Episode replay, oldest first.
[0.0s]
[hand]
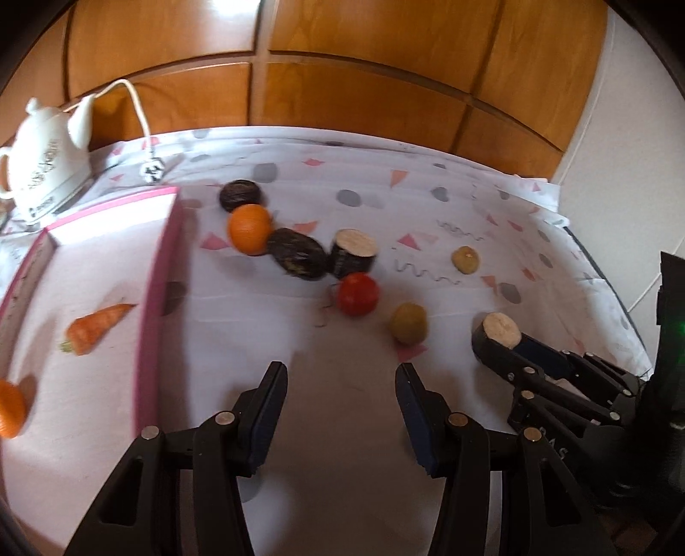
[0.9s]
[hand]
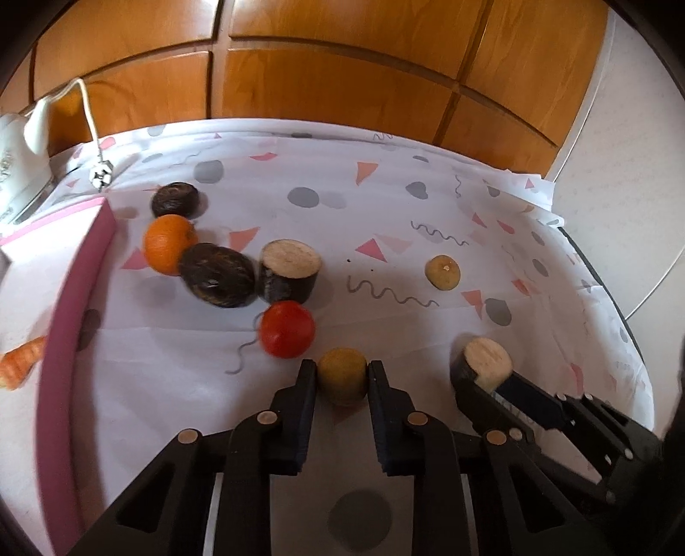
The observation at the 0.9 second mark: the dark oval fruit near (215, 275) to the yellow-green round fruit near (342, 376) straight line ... 0.080 m
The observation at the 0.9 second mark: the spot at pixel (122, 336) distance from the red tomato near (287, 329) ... 0.099 m
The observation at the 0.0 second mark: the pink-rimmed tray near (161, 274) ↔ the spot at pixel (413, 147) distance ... 0.446 m
